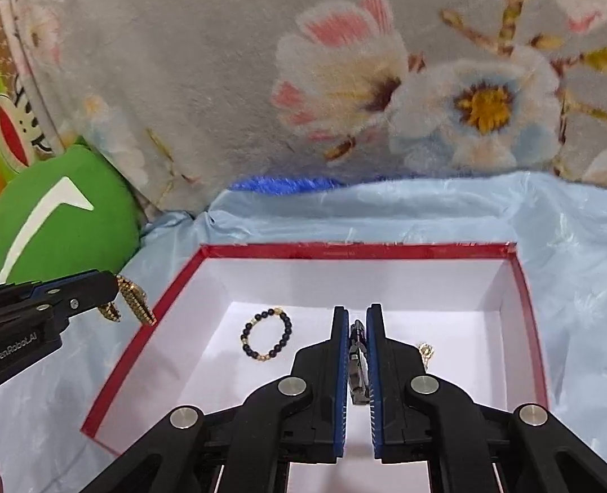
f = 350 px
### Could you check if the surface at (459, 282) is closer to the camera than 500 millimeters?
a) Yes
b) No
a) Yes

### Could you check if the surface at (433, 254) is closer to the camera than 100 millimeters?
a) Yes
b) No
b) No

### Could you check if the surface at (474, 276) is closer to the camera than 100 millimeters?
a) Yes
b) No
b) No

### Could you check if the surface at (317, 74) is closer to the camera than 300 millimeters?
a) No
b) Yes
a) No

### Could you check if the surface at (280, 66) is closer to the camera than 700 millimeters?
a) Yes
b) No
a) Yes

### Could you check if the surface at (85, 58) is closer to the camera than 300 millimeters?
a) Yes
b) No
b) No

